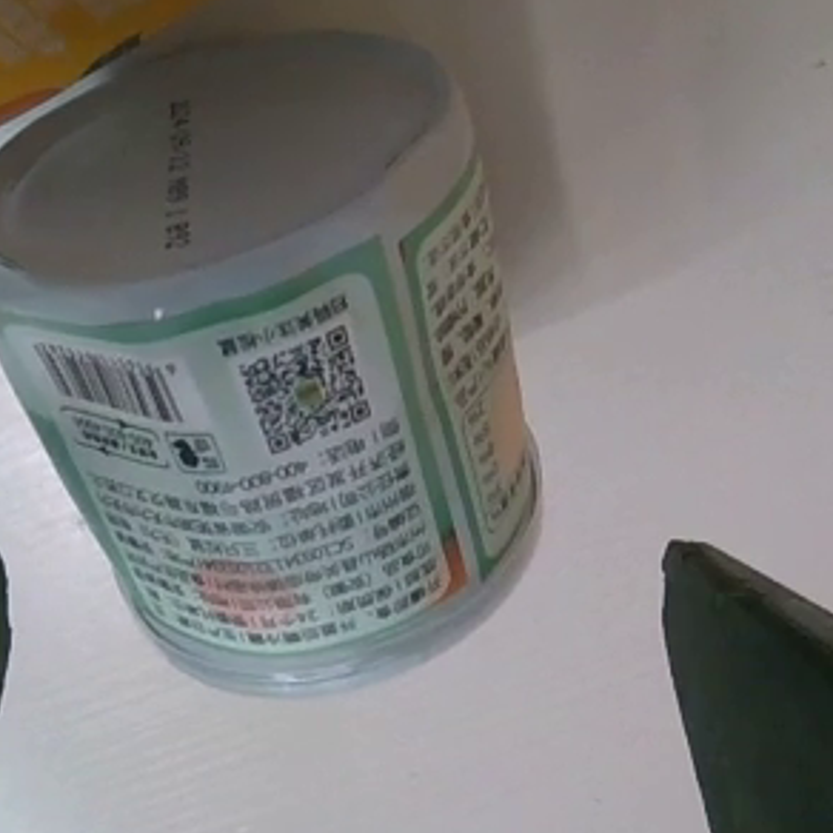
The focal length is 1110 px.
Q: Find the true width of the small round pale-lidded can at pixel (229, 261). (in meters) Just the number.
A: 0.06
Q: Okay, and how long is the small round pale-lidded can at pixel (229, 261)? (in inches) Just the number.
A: 4
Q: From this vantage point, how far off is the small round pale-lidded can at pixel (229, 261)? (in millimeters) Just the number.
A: 116
